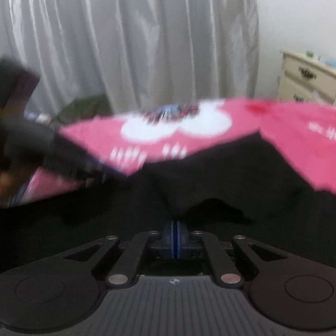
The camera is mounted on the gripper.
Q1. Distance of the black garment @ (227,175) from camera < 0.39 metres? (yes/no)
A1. yes

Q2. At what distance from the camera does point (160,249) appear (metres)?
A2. Looks like 0.087 metres.

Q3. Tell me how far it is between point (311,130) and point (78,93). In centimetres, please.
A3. About 129.8 centimetres, straight-line.

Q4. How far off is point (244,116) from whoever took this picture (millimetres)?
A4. That's 304 millimetres.

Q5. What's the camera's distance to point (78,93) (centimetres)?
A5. I'd estimate 113.8 centimetres.

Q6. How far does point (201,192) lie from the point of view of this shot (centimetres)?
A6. Around 16.8 centimetres.

